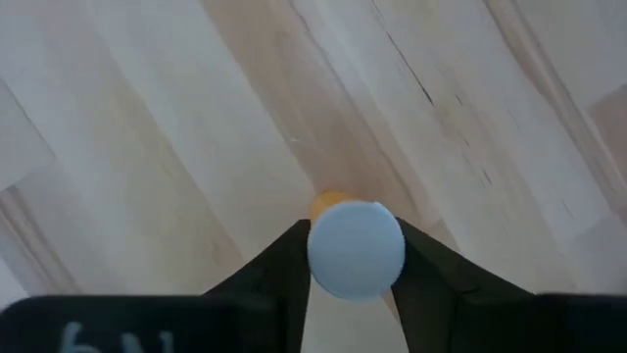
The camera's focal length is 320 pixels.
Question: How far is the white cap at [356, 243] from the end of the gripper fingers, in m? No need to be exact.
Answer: 0.03 meters, roughly.

